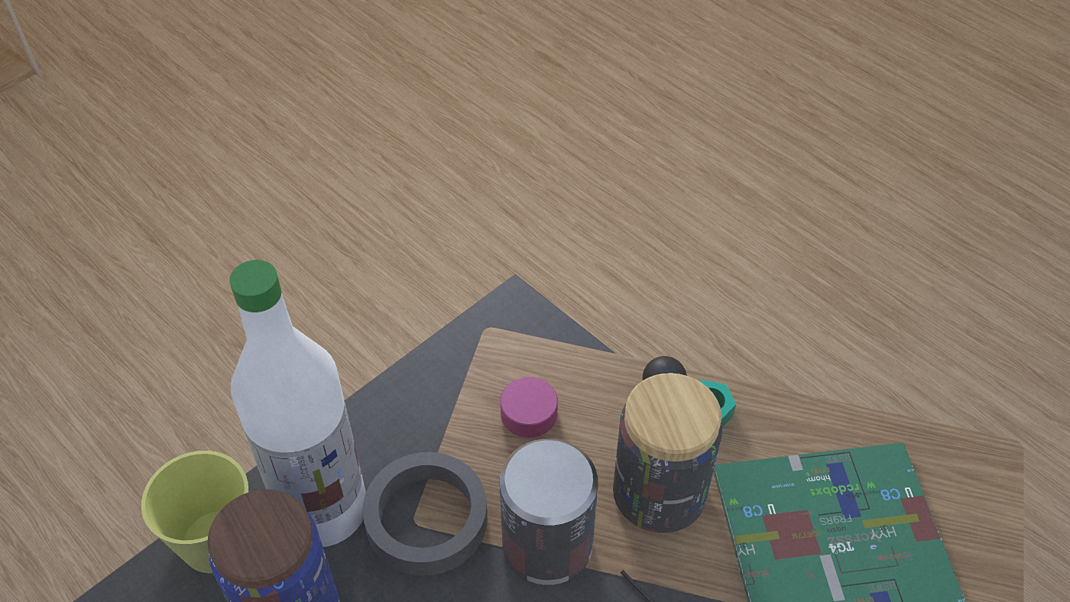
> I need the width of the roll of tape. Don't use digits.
one hundred one millimetres
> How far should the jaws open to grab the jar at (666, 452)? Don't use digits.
seventy-six millimetres
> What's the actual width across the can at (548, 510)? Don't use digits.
seventy-one millimetres
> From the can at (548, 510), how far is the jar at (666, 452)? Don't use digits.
ninety-eight millimetres
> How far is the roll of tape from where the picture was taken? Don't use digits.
nine hundred sixty-two millimetres
